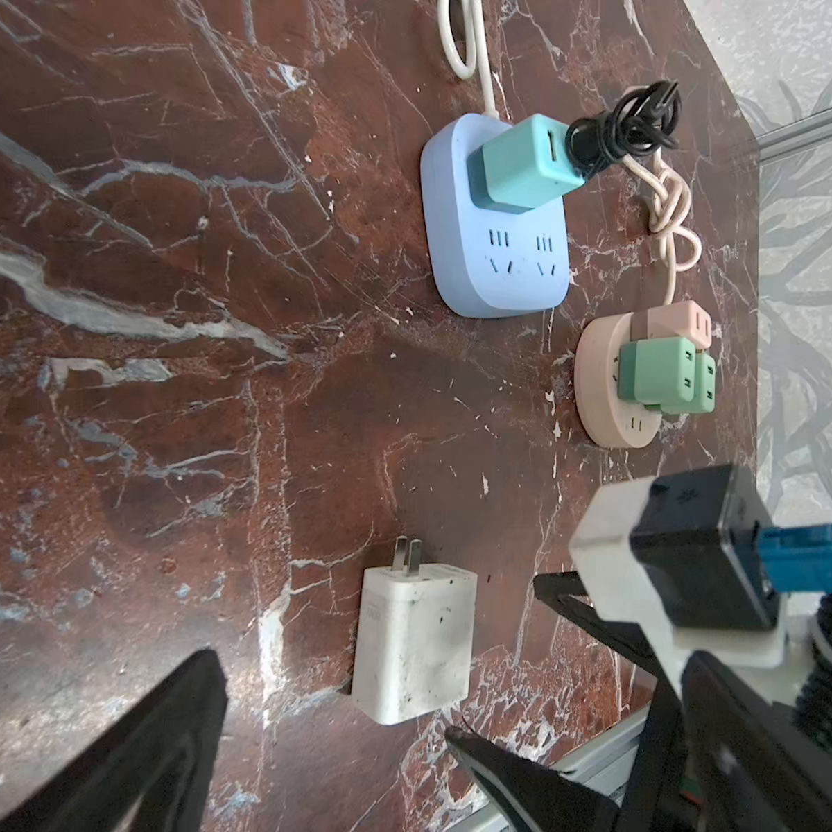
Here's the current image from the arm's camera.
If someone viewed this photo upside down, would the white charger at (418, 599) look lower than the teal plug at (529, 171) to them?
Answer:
no
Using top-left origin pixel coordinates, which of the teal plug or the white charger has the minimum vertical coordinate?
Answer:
the teal plug
